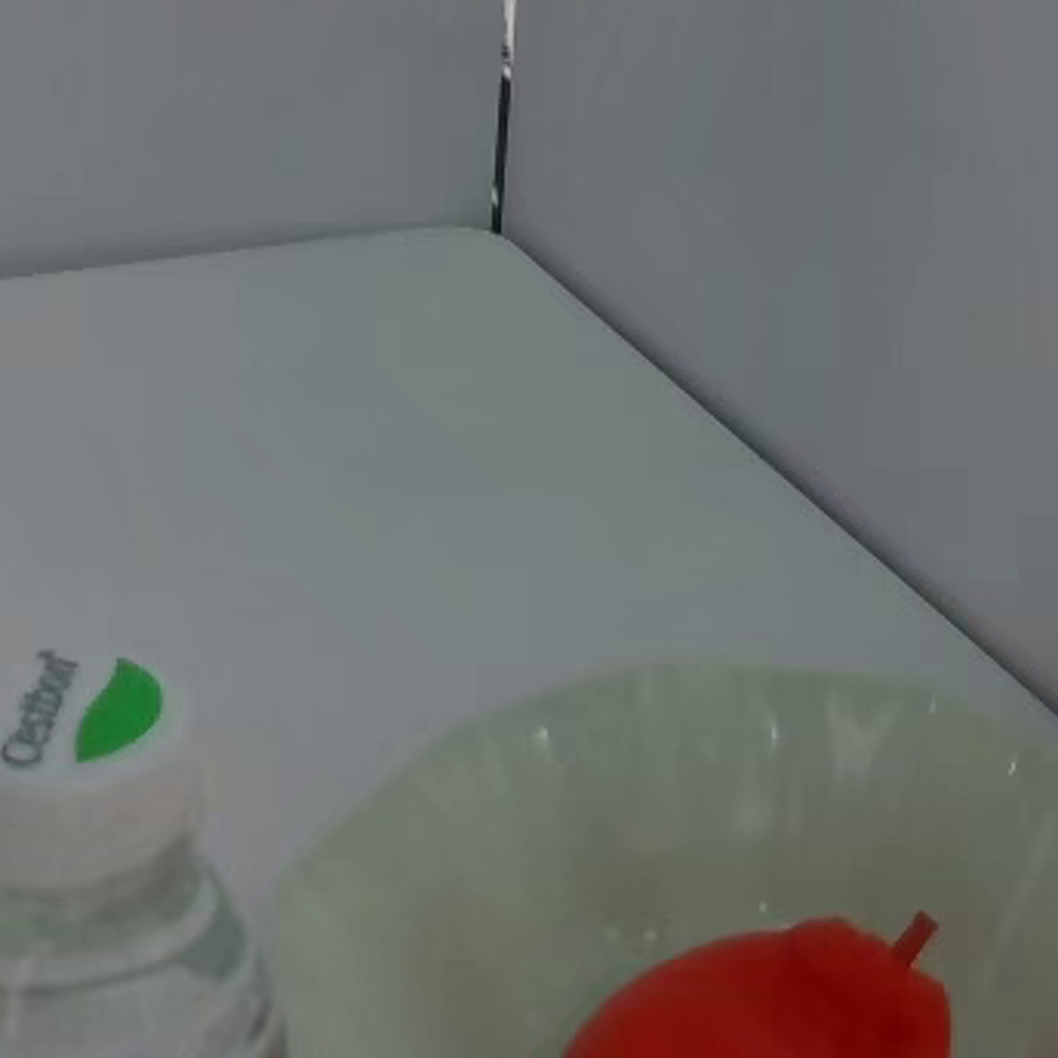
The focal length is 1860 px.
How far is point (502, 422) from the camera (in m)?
0.69
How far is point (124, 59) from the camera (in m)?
0.72
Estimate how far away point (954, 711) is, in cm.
47.5
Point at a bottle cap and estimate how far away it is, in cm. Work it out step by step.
Position in the image: (66, 751)
Edges: (57, 652), (75, 888)
Size in pixels = √((75 - 57)² + (888 - 652)²) = 237 px
True size ≈ 3.3 cm
Depth = focal length · true size / size in pixels = 1860 · 3.3 / 237 = 25.9 cm
